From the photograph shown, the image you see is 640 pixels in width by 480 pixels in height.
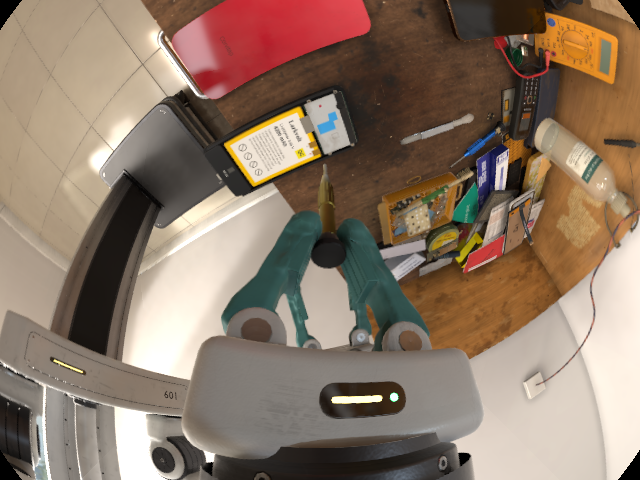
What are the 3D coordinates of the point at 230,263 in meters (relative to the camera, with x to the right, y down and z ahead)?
(-0.373, 0.098, 0.909)

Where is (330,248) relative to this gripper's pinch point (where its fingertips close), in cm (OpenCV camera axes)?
(0.1, 0.8, -1.9)

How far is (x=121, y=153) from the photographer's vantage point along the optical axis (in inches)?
22.25

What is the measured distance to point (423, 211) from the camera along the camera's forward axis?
1.045 ft

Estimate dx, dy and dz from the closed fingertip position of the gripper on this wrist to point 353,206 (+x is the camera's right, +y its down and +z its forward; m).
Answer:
(0.041, -0.041, 0.183)

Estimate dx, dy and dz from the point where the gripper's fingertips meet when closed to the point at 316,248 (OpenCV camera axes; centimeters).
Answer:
(-0.5, 0.8, -1.9)

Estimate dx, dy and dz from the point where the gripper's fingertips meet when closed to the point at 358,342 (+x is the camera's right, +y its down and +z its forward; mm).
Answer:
(35, 108, 93)

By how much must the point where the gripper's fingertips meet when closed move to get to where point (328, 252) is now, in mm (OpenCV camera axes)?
(0, 10, -17)

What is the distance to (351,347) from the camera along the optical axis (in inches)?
8.40

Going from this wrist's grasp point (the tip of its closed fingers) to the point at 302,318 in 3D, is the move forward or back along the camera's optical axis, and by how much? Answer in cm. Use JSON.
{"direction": "forward", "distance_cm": 9.7}

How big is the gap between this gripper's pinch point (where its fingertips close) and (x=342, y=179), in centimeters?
16.3

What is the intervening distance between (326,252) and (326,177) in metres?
0.084

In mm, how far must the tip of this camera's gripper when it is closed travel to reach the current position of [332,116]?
138

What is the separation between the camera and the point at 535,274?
1.269 feet

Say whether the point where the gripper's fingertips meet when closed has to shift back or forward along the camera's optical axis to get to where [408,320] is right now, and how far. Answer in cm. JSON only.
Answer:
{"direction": "back", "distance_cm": 4.5}

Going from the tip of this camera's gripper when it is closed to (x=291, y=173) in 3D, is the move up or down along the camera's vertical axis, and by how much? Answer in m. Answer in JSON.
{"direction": "up", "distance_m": 0.067}

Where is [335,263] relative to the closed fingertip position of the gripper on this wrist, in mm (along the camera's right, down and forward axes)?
(4, 16, -13)

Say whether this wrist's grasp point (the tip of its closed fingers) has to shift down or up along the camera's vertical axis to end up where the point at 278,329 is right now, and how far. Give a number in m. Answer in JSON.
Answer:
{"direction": "down", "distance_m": 0.031}

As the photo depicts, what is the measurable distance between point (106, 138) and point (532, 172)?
1471 millimetres
